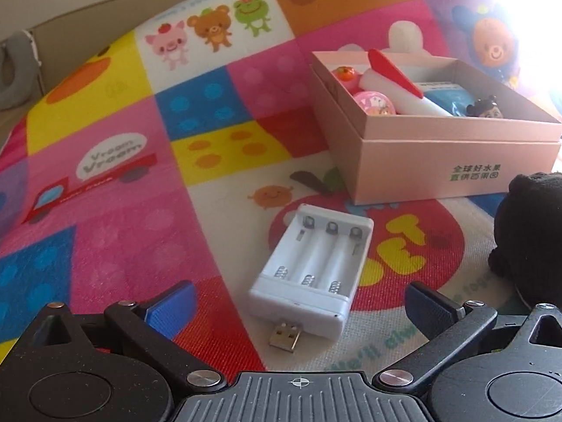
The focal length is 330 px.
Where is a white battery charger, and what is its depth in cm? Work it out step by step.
Pixel: (313, 267)
Edge pixels: (265, 265), (355, 293)
Apparent size = √((355 - 265)² + (293 - 265)²) = 94 px
Physical size ≈ 4.9 cm
Distance from the camera = focal length × physical size / apparent size = 330 × 4.9 / 94 = 17.2 cm
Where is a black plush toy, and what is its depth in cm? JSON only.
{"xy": [553, 239], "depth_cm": 13.4}
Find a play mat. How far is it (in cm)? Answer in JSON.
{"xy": [115, 200], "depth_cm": 24.2}
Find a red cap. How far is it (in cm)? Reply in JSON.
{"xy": [392, 74], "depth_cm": 28.6}
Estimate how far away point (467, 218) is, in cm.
22.2
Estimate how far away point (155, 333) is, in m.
0.076
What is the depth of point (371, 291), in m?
0.173
